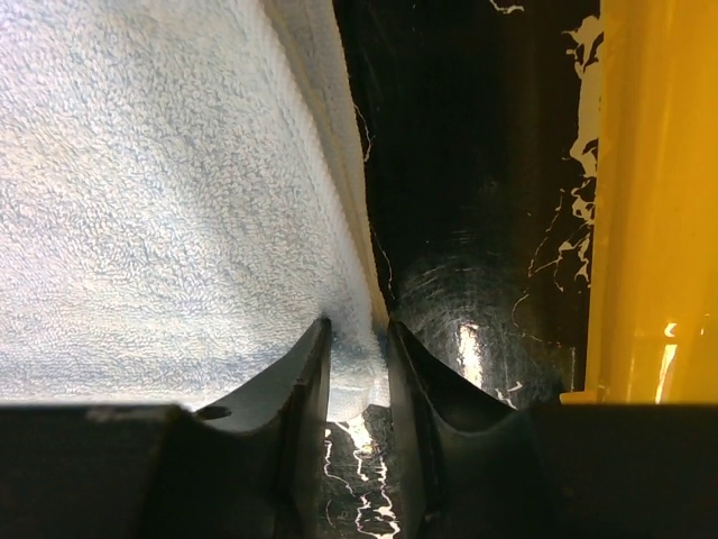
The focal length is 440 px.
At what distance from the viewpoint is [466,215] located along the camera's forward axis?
0.434 ft

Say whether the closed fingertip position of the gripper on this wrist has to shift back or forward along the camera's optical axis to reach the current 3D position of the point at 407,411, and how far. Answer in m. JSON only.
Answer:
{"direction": "back", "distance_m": 0.053}

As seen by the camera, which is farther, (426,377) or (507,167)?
(507,167)

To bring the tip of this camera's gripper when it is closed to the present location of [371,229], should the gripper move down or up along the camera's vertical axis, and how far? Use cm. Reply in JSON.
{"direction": "up", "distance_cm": 3.3}

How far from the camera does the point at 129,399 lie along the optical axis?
0.571ft

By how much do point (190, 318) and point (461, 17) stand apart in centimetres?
12.1

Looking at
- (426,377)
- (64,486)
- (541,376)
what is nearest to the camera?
(64,486)

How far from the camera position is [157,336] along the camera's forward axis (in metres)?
0.15

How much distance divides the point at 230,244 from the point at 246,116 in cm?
3.9

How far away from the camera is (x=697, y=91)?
106 mm

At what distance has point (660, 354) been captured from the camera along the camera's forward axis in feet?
0.49

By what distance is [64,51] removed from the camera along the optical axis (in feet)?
0.33

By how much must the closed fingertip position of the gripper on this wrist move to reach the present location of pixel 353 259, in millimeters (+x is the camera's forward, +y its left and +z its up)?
(-17, 1, 24)

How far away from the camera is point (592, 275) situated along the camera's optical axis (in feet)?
0.46

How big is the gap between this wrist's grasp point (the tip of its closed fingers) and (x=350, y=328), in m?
0.003

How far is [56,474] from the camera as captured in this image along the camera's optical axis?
0.03m

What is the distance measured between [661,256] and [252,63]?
0.417ft

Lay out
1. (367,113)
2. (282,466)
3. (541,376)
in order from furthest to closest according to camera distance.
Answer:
(541,376)
(367,113)
(282,466)

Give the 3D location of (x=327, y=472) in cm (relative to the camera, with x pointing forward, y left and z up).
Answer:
(21.4, 1.8, -9.7)

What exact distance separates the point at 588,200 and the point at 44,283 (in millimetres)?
171

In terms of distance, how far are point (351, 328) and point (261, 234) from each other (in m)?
0.04

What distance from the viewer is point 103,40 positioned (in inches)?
3.94

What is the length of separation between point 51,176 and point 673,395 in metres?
0.22

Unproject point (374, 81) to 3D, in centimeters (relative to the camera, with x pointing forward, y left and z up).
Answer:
(11.4, -0.3, 5.0)

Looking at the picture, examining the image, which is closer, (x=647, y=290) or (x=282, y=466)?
(x=282, y=466)

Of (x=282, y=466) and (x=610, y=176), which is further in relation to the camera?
(x=610, y=176)

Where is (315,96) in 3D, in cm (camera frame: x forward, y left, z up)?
(10.8, 1.2, 4.4)
